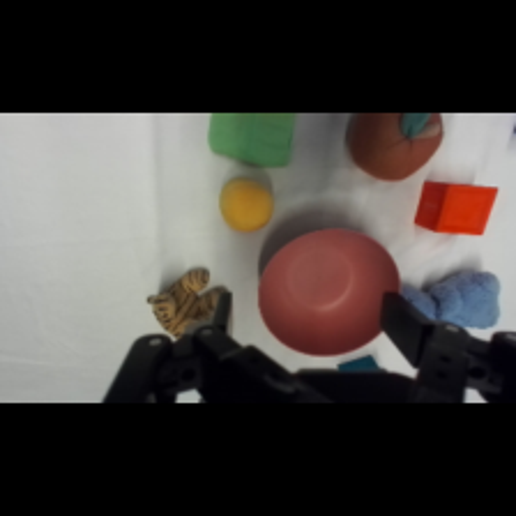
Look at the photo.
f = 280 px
Q: Which edge of the image, left or right, should be trimmed inward to remove the yellow ball while keeping the red block at pixel (443, 208)?
A: left
Q: To keep the red block at pixel (443, 208) from colliding with the yellow ball, which sideways direction in the image should it not be moved, left or right?
A: left
